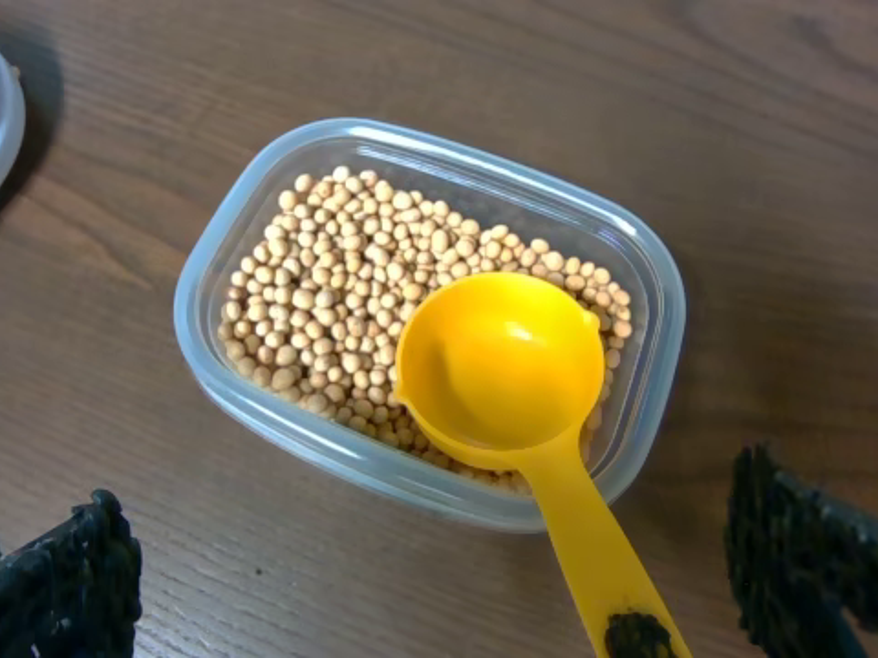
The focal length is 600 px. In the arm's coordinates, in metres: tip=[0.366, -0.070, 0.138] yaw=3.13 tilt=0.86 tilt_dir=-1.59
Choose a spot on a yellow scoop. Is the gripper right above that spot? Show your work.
Yellow scoop: at (498, 364)
Spot straight below the gripper: (405, 574)
Offset right in the picture: about 0.032 m
Offset up in the picture: about 0.068 m
Picture right, in the arm's axes = (cos(yaw), sin(yaw)) = (cos(3.13), sin(3.13)) = (-1.000, 0.012)
Picture up, in the arm's axes = (-sin(yaw), cos(yaw)) = (-0.012, -1.000)
Move = offset right * picture right + offset up * picture up = 0.032 * (-1.000, 0.012) + 0.068 * (-0.012, -1.000) = (-0.033, -0.068) m
New position = tip + move = (0.366, -0.070) + (-0.033, -0.068) = (0.333, -0.138) m
Length of the move = sqrt((-0.033)^2 + (-0.068)^2) = 0.076 m
Lined up (within 0.02 m)? 0.076 >= 0.02, so no
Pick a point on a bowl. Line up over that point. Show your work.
Bowl: at (502, 192)
Spot straight below the gripper: (405, 574)
Offset right in the picture: about 0.035 m
Offset up in the picture: about 0.128 m
Picture right, in the arm's axes = (cos(yaw), sin(yaw)) = (cos(3.13), sin(3.13)) = (-1.000, 0.012)
Picture up, in the arm's axes = (-sin(yaw), cos(yaw)) = (-0.012, -1.000)
Move = offset right * picture right + offset up * picture up = 0.035 * (-1.000, 0.012) + 0.128 * (-0.012, -1.000) = (-0.037, -0.128) m
New position = tip + move = (0.366, -0.070) + (-0.037, -0.128) = (0.329, -0.198) m
Length of the move = sqrt((-0.037)^2 + (-0.128)^2) = 0.133 m
Lined up already (within 0.02 m)? 0.133 >= 0.02, so no
